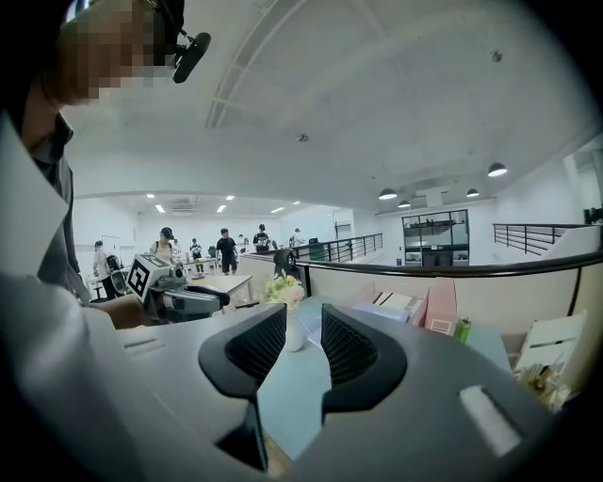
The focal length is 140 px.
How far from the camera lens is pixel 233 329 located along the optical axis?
0.067 m

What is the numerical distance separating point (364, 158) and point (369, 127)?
1167 mm

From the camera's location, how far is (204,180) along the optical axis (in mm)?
2064

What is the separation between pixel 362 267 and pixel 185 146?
10.152 ft

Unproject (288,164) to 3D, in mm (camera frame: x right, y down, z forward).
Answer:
(-322, -1608, 3033)

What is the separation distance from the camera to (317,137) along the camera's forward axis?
2856 mm

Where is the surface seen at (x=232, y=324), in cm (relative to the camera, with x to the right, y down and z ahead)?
(-4.2, 5.4, 7.1)

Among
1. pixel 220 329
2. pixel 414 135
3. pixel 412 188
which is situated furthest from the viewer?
pixel 412 188

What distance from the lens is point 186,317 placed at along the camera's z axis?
7.38 inches

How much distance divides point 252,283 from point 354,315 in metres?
2.109

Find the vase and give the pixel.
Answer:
(289, 331)

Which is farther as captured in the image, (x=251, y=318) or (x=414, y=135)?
(x=414, y=135)

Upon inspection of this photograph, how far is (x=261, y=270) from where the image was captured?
5.745ft

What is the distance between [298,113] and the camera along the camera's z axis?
2.153 meters

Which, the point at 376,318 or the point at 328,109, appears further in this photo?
the point at 328,109

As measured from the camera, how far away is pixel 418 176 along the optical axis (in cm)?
420.6

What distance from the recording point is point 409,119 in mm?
2037

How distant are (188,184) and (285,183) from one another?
75.98 inches
